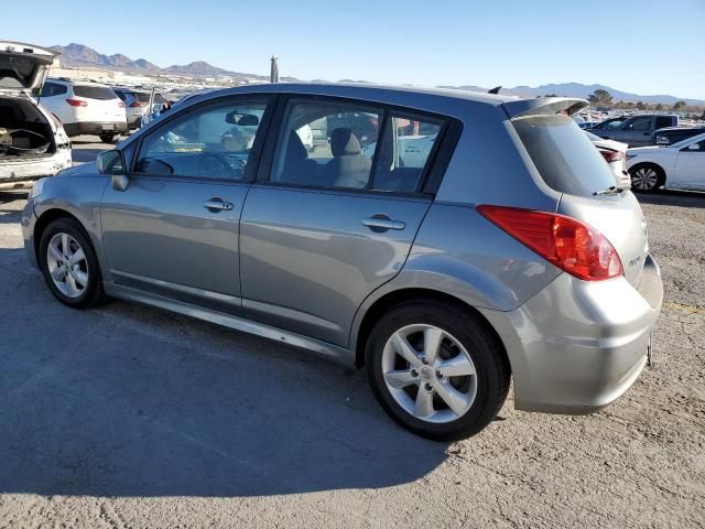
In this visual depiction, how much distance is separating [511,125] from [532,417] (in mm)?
1581

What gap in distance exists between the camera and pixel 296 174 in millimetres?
3307

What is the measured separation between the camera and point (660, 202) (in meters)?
11.3

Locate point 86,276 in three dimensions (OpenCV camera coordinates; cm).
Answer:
(-196, 9, 430)

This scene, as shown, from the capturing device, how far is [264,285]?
337cm

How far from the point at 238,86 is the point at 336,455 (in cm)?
232

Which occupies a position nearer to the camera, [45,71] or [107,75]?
[45,71]

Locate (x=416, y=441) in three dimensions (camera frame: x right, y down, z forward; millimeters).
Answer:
(325, 892, 2945)

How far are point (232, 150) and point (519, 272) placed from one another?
6.37 feet

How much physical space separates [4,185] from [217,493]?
6.35 m

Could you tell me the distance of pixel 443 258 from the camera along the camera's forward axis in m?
2.73

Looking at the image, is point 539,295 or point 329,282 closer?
point 539,295

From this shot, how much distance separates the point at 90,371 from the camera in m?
3.49

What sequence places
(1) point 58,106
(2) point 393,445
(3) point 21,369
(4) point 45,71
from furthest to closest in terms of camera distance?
(1) point 58,106 → (4) point 45,71 → (3) point 21,369 → (2) point 393,445

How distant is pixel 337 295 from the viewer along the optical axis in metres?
3.10

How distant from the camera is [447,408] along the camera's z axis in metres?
2.93

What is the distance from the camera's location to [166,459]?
8.91ft

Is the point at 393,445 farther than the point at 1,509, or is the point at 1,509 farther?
the point at 393,445

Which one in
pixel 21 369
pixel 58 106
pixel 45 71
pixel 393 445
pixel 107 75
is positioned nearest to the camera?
pixel 393 445

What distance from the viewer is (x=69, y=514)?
2361 millimetres

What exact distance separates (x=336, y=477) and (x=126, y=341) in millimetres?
1980

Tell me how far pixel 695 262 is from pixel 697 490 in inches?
183

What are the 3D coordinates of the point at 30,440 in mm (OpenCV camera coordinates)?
(-1542, 841, 2795)
